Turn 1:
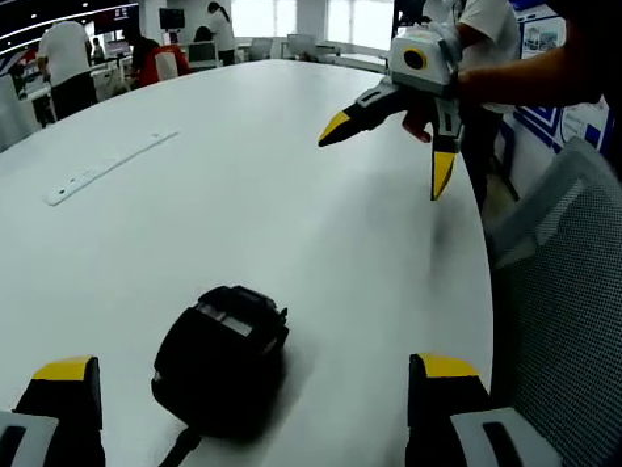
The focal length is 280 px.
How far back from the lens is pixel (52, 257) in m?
0.21 m.

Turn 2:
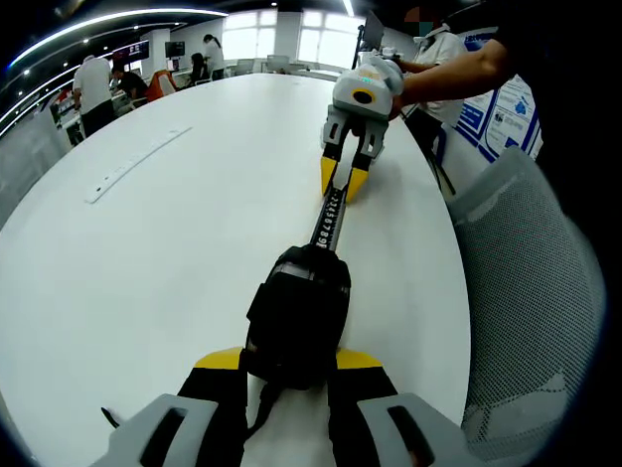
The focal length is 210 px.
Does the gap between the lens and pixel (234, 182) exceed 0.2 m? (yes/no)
Yes.

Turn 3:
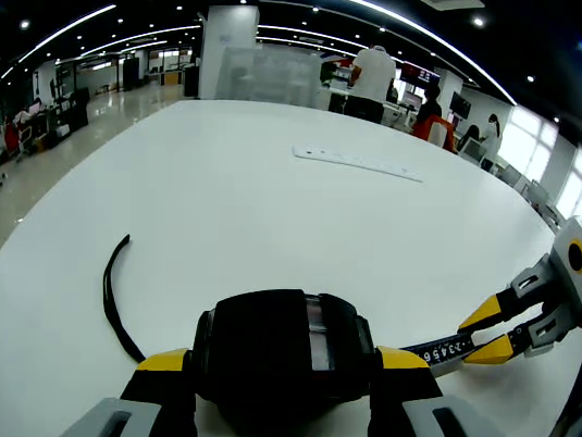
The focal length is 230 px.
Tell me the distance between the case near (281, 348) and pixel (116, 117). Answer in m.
4.71 m.

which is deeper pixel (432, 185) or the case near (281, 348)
Pixel (432, 185).

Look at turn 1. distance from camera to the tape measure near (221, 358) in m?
0.11 m.

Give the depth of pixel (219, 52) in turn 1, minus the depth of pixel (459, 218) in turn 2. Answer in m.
3.44 m.

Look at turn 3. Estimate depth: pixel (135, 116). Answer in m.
3.05 m.

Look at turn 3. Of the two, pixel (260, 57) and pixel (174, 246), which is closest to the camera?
Pixel (174, 246).

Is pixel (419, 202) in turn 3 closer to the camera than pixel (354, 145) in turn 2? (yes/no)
Yes.

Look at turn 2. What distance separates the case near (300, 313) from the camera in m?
0.09 m.

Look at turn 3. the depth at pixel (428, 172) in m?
0.54 m.

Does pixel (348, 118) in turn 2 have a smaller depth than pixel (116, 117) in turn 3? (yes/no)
Yes.

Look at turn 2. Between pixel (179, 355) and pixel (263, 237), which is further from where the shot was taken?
Pixel (263, 237).

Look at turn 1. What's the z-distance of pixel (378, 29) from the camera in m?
4.38 m.

